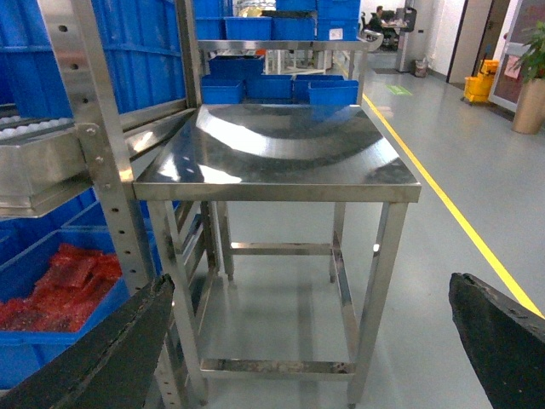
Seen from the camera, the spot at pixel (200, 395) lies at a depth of 106.1 cm.
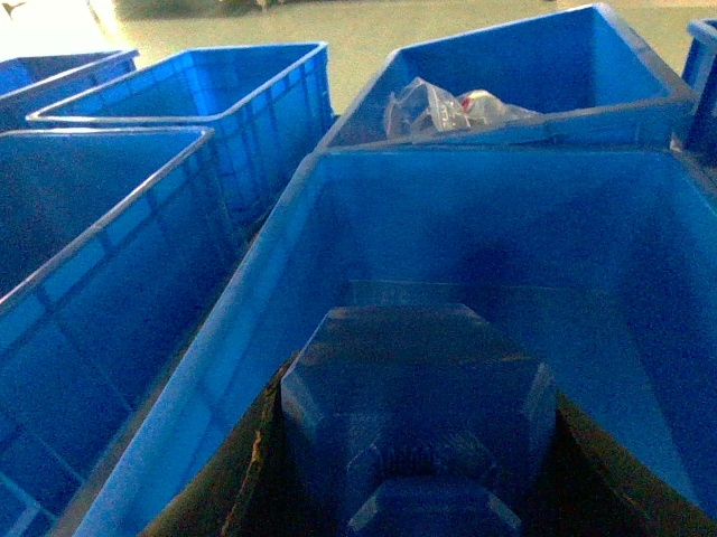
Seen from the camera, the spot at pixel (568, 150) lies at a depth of 40.3 cm.
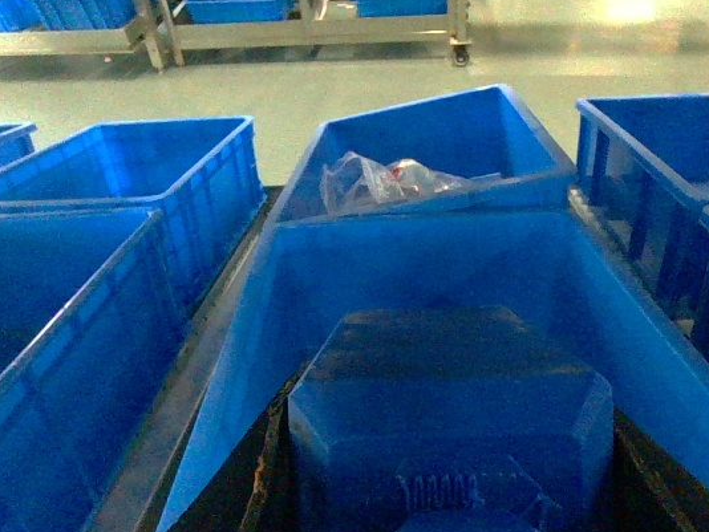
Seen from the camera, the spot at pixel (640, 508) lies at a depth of 6.4 cm.
